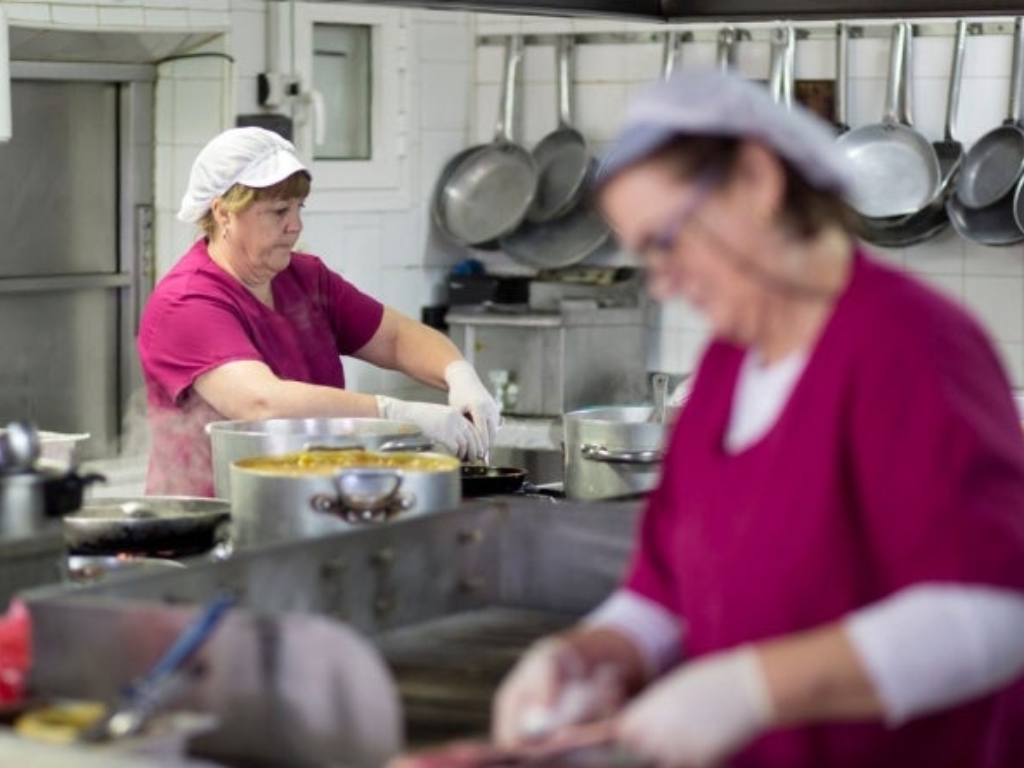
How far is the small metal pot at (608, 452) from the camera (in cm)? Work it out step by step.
Endpoints: (563, 445), (664, 445)
True size ≈ 21.0 cm
Size in the image = 664 - 563 = 101 px
Focal length ≈ 2110 px
Distance = focal length · true size / size in the image = 2110 · 21.0 / 101 = 438.7 cm
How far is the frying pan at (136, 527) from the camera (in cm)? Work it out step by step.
Endpoints: (63, 522), (223, 525)
True size ≈ 26.2 cm
Size in the image = √((223 - 63)² + (525 - 522)²) = 160 px
Distance = focal length · true size / size in the image = 2110 · 26.2 / 160 = 345.5 cm
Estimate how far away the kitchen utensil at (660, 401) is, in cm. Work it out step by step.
Endpoints: (660, 372), (658, 423)
True size ≈ 11.8 cm
Size in the image = √((660 - 658)² + (423 - 372)²) = 51 px
Distance = focal length · true size / size in the image = 2110 · 11.8 / 51 = 488.2 cm
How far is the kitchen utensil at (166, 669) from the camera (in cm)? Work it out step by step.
Endpoints: (230, 600), (101, 741)
True size ≈ 20.5 cm
Size in the image = √((230 - 101)² + (741 - 600)²) = 191 px
Distance = focal length · true size / size in the image = 2110 · 20.5 / 191 = 226.5 cm
